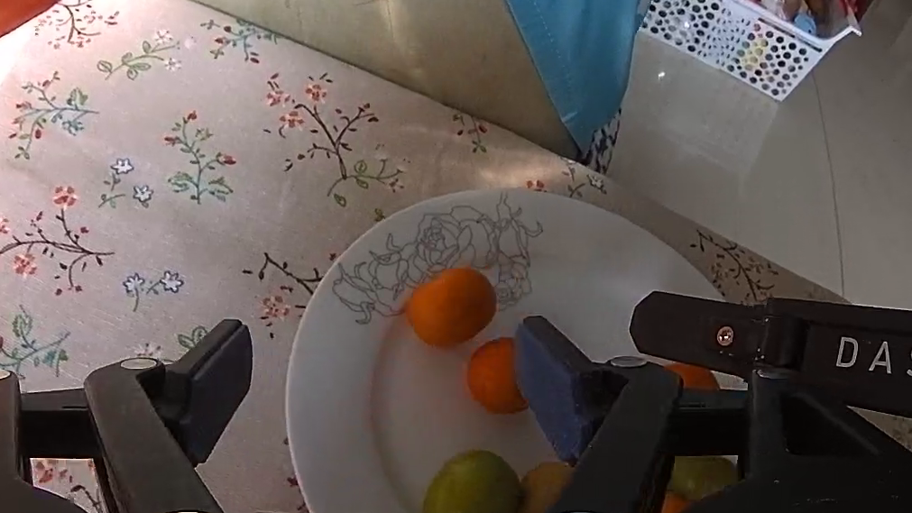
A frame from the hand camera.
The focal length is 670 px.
The side of the image the white basket @ x=723, y=29 must move toward to reach the orange @ x=452, y=306 is the left.
The white plate @ x=376, y=404, compared to the flowered cloth @ x=136, y=171, appears on the right side in the image.
The answer for where the white basket @ x=723, y=29 is vertically in the image relative to the white plate @ x=376, y=404 is up.
Vertical direction in the photo, the white basket @ x=723, y=29 to the flowered cloth @ x=136, y=171: down.
The answer for where the orange @ x=452, y=306 is vertically in the image relative to the white plate @ x=376, y=404 is up.
In terms of distance from the viewer, the white basket @ x=723, y=29 is, compared with the white plate @ x=376, y=404, farther.
